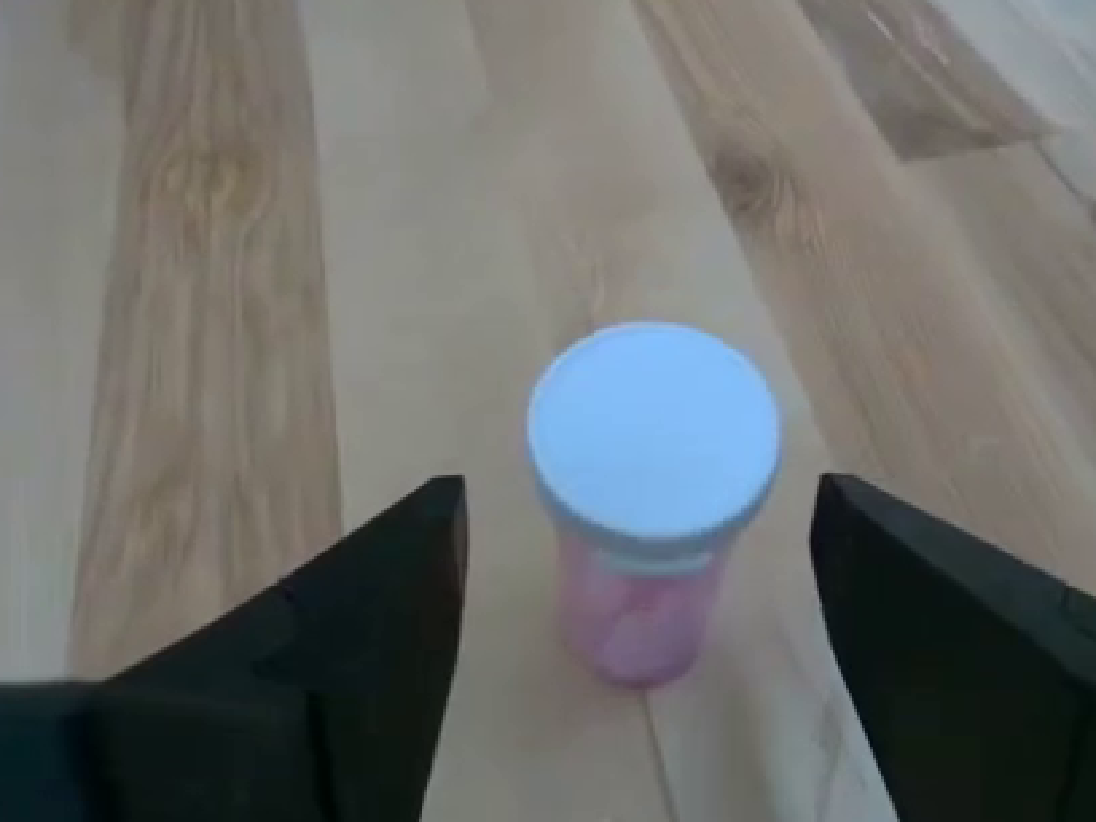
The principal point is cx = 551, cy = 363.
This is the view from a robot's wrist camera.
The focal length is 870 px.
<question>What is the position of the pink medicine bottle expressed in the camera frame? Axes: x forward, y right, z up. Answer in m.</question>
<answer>(0.093, 0.010, -0.005)</answer>
